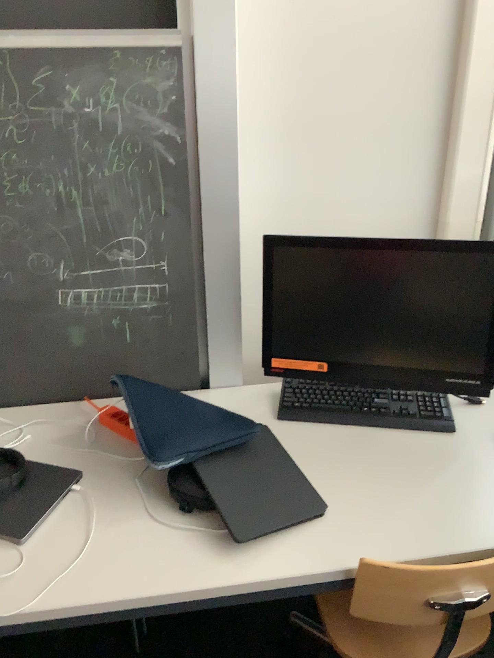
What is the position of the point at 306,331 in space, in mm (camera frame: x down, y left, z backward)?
(26, -160, -1458)

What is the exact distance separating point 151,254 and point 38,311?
13.4 inches

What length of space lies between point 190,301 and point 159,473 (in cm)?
49

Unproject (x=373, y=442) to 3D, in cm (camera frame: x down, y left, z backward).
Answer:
(30, -32, -137)

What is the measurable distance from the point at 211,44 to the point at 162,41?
0.37 ft

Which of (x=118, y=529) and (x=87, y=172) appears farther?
(x=87, y=172)

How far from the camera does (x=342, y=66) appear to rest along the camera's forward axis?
1558 millimetres

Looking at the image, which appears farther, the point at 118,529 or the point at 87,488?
the point at 87,488

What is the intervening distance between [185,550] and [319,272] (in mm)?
724

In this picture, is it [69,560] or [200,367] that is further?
[200,367]

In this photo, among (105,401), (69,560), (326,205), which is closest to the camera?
(69,560)

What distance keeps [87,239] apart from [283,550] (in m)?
0.88

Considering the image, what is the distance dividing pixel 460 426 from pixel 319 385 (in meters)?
0.38

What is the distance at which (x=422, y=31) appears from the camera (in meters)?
1.55

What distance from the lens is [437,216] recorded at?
1753 millimetres

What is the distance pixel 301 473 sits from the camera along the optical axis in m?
1.24

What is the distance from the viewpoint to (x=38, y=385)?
5.08 ft

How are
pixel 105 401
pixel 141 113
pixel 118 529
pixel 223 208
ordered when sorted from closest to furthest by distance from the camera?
1. pixel 118 529
2. pixel 141 113
3. pixel 223 208
4. pixel 105 401

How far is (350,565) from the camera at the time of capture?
1023mm

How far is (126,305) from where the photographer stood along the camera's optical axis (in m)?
1.50

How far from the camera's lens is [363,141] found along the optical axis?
165 centimetres

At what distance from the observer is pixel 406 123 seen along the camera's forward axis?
1645 mm

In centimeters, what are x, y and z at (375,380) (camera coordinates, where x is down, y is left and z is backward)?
(15, -34, -145)
